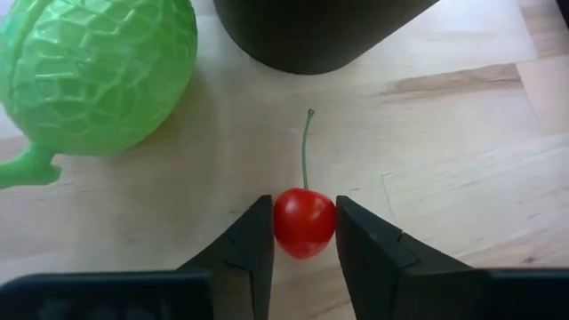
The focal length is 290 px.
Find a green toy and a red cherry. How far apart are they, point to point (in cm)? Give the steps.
Green toy: at (98, 54), depth ≈ 7.5 cm
Red cherry: at (305, 212), depth ≈ 10.3 cm
Gap in the image plane ≈ 7.3 cm
Depth gap = 10.3 - 7.5 = 2.8 cm
Distance = √(gap in the image plane² + depth gap²) = √(7.3² + 2.8²) = 7.8 cm
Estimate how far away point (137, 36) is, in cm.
8.0
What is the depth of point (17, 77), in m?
0.072
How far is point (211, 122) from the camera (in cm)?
12.2
